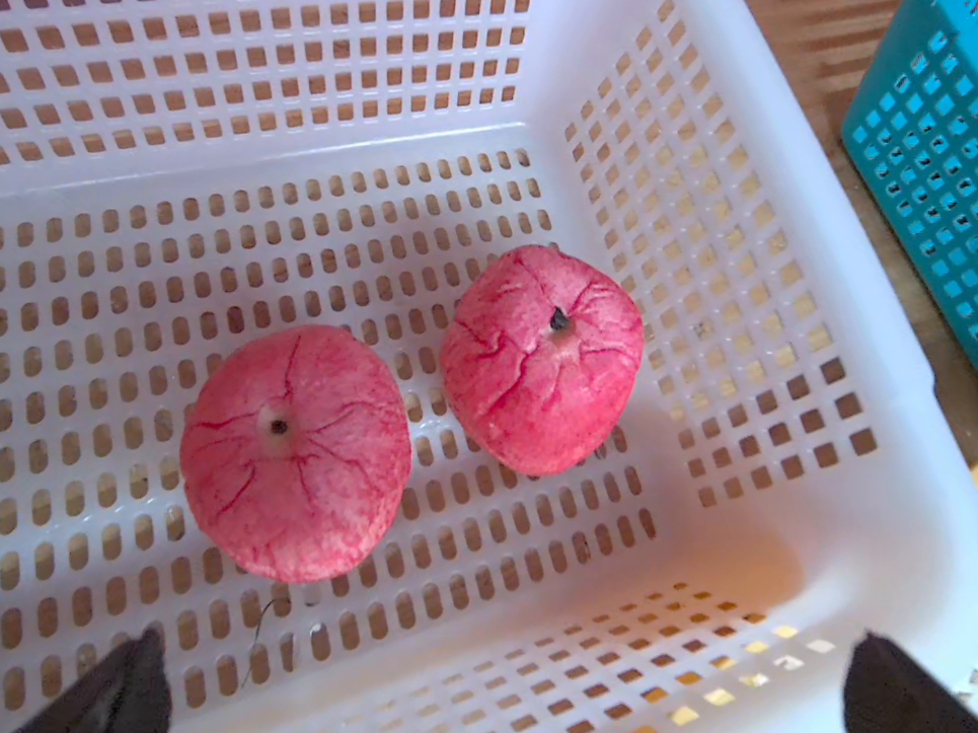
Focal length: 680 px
horizontal and vertical fingertip correction for the white basket located at 18,131:
left by 17 cm / up by 2 cm
fingertips → the bare pinkish-red apple located at 296,455:
11 cm
forward distance from fingertips along the approach axis to the white basket located at 18,131:
18 cm
